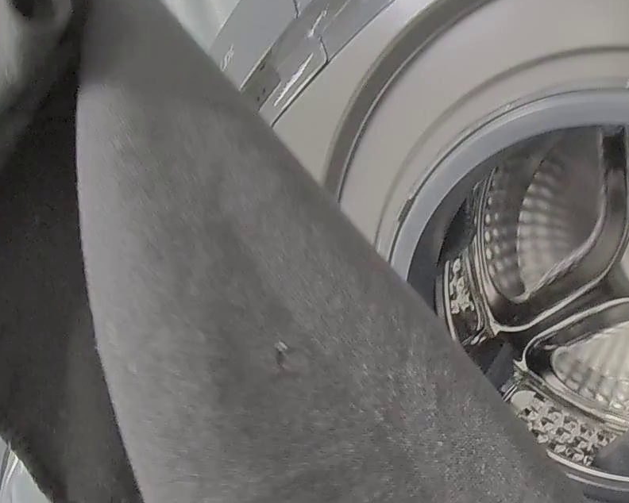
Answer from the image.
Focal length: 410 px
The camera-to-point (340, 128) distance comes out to 30.1 cm.
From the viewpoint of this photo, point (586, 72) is 17.6 cm away.
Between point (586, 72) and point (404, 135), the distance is 12.1 cm.
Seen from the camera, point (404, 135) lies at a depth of 27.2 cm.
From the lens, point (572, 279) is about 45.5 cm away.
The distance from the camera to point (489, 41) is 21.3 cm.
